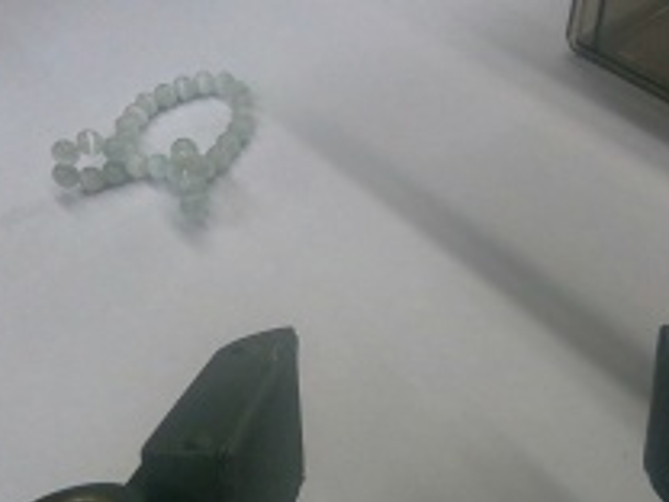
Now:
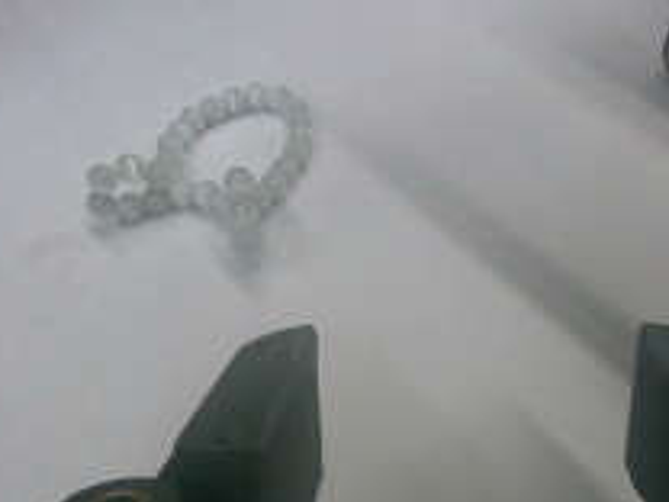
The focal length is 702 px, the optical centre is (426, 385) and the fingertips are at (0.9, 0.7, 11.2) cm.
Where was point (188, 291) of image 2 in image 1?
[142, 246]
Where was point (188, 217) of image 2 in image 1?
[143, 186]
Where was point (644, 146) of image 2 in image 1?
[549, 117]
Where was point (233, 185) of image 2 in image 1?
[179, 152]
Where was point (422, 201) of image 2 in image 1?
[351, 168]
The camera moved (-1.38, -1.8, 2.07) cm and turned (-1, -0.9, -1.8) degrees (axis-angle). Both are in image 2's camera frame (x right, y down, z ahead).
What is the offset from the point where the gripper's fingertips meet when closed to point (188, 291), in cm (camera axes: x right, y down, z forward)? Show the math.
In image 1: (142, 246)
Lens distortion: small
With the camera's turn undone = (142, 246) rotated by (1, 0.9, 1.8) degrees = (158, 225)
Shift in y = 225 - 291 = -66 px
Pixels from centre = 225 - 385 = -160 px
Depth = (focal length * move down - pixels from centre * move ahead) / shift = (702 * (-1.8) - (-160) * 2.07) / (-66) = (-1263.6 - (-331.2)) / (-66) = -932.4 / (-66) = 14.1 cm
Right of the camera = (x - centre x) * depth / focal length = (188 - 426) * 14.1 / 702 = -4.8 cm
Down from the camera = (y - centre y) * depth / focal length = (291 - 385) * 14.1 / 702 = -1.9 cm
From the fingertips = (right, down, depth) - fingertips = (-4.8, -1.9, 14.1) - (0.9, 0.7, 11.2) = (-5.7, -2.6, 2.9) cm
Between the fingers? no
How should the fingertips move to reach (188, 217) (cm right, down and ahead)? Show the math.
In image 1: (143, 186)
Lens distortion: small
With the camera's turn undone = (143, 186) rotated by (1, 0.9, 1.8) degrees = (161, 165)
Shift in y = 165 - 217 = -52 px
Pixels from centre = 165 - 385 = -220 px
Depth = (focal length * move down - pixels from centre * move ahead) / shift = (702 * (-1.8) - (-220) * 2.07) / (-52) = (-1263.6 - (-455.4)) / (-52) = -808.2 / (-52) = 15.5 cm
Right of the camera = (x - centre x) * depth / focal length = (188 - 426) * 15.5 / 702 = -5.3 cm
Down from the camera = (y - centre y) * depth / focal length = (217 - 385) * 15.5 / 702 = -3.7 cm
From the fingertips = (right, down, depth) - fingertips = (-5.3, -3.7, 15.5) - (0.9, 0.7, 11.2) = (-6.2, -4.4, 4.3) cm
Between the fingers? no
